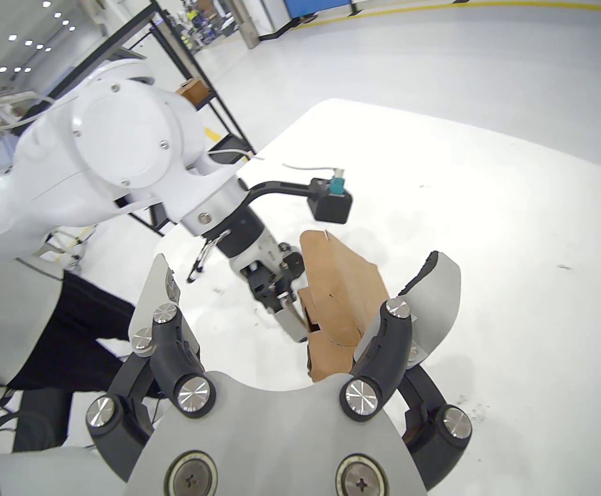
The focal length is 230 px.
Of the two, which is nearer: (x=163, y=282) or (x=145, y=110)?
(x=163, y=282)

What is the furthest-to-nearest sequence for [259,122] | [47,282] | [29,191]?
[259,122], [47,282], [29,191]

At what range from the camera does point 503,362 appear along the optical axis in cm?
18.4

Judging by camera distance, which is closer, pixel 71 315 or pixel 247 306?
pixel 247 306

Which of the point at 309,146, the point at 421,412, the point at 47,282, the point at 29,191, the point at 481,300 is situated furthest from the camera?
the point at 47,282

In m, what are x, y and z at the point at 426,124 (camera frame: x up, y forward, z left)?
(0.202, 0.366, -0.243)

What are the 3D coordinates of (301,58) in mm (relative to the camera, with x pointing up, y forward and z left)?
(2203, 2593, -202)

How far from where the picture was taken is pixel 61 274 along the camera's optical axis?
646 mm

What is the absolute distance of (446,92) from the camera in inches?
50.68

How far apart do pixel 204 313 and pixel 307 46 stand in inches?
139.28

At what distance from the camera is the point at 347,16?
269.7cm

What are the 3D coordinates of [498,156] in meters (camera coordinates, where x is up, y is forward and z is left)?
(0.116, 0.278, -0.291)

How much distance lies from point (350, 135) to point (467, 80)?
1.507 metres

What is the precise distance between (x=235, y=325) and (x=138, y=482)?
1.021 ft

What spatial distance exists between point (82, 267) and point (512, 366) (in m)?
2.951

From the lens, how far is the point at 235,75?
3.254 meters

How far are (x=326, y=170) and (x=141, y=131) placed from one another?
0.329m

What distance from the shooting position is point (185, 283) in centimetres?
44.4

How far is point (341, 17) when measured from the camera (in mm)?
2763

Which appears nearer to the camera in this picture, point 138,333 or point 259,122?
point 138,333

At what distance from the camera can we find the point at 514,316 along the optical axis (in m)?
0.195

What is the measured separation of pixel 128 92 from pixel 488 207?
0.375 metres

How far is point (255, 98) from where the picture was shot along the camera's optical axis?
2.538m
